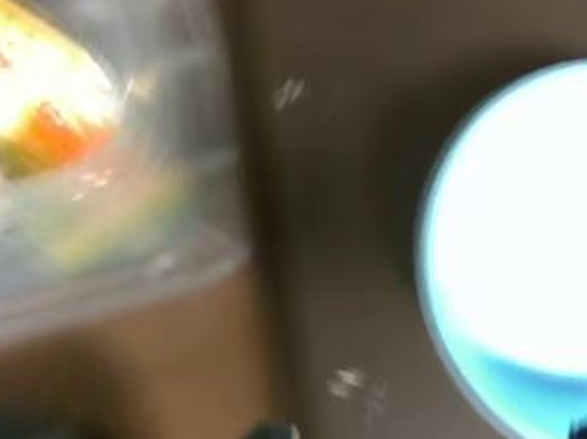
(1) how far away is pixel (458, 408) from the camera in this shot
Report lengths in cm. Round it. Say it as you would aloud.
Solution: twenty-two centimetres
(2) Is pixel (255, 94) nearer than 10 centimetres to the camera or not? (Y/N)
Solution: N
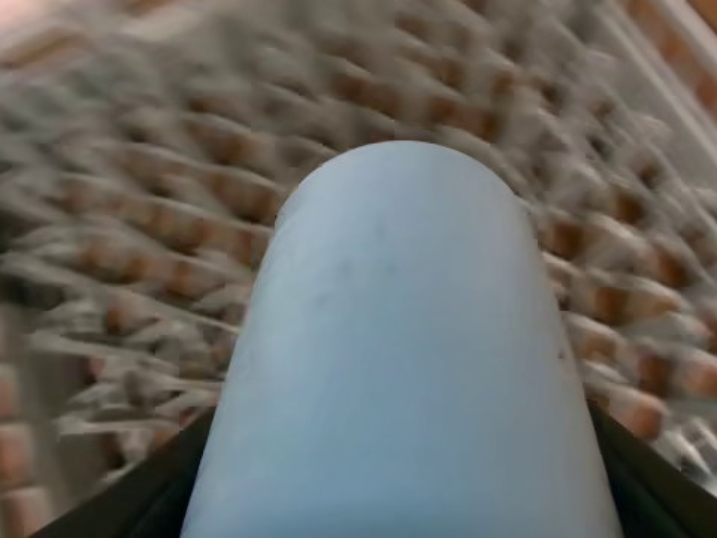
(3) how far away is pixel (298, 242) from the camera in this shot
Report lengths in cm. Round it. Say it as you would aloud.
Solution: nine centimetres
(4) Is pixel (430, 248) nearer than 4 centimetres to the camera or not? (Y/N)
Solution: N
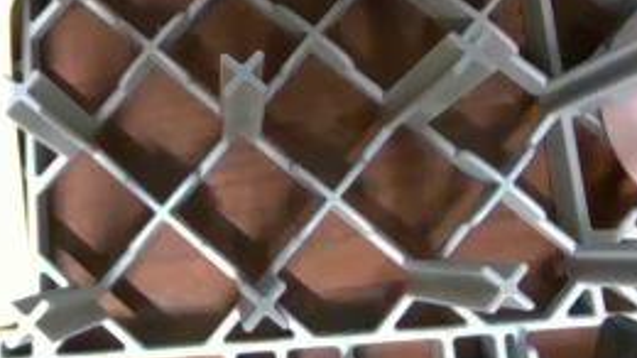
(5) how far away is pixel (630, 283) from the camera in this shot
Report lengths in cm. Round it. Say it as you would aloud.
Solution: twenty-five centimetres
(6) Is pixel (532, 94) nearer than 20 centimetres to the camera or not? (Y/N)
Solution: N
